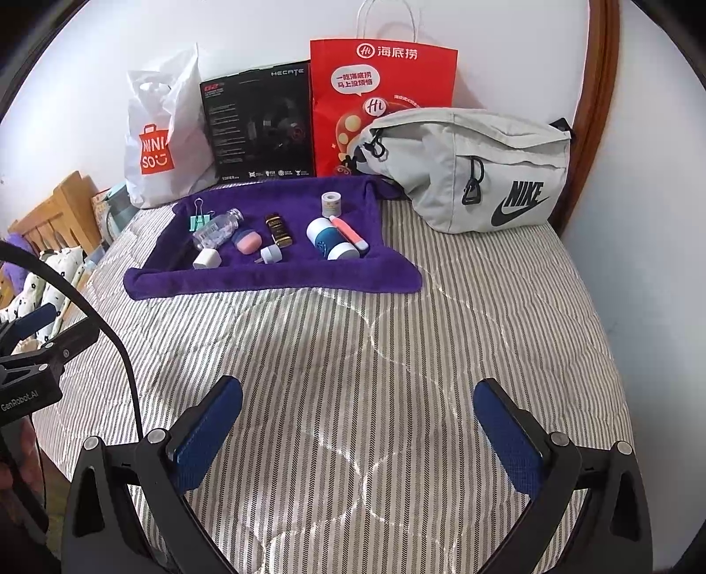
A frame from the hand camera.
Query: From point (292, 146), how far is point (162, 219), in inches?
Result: 11.8
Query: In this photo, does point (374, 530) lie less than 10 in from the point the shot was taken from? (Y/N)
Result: Y
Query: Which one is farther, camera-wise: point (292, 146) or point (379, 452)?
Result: point (292, 146)
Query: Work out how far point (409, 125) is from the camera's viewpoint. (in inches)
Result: 11.8
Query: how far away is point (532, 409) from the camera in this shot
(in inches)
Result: 8.7
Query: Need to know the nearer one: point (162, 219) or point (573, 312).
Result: point (573, 312)
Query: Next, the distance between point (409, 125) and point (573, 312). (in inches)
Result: 13.5
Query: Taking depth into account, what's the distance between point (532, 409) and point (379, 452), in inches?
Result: 6.4
